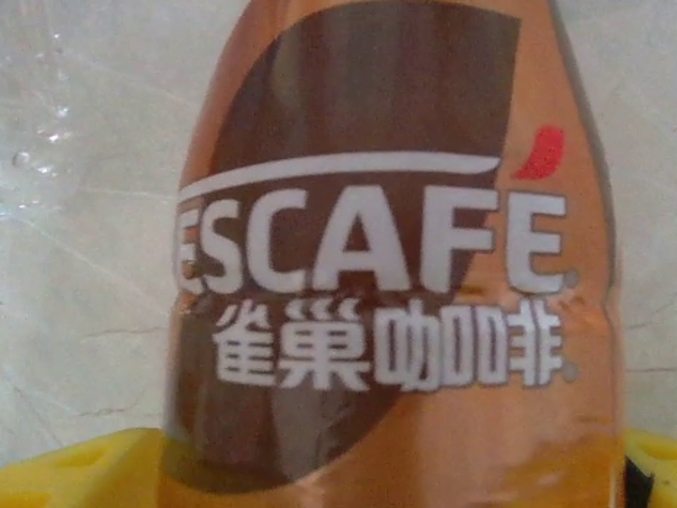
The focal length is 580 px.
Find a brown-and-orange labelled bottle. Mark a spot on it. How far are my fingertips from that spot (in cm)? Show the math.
Where the fingertips would meet: at (370, 456), depth ≈ 9.3 cm
Brown-and-orange labelled bottle: at (394, 391), depth ≈ 6.0 cm
Ahead = object depth - fingertip depth = 6.0 - 9.3 = -3.3 cm
Right of the fingertips ≈ 0.2 cm
Down from the fingertips ≈ -1.9 cm
Distance = √(ahead² + right² + down²) = √((-3.3)² + 0.2² + (-1.9)²) = 3.8 cm
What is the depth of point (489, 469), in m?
0.060
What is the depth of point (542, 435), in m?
0.062
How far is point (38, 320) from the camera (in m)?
0.125
